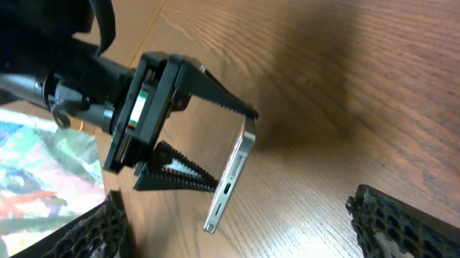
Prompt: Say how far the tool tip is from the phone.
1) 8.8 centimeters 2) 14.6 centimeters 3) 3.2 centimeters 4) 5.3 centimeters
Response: 4)

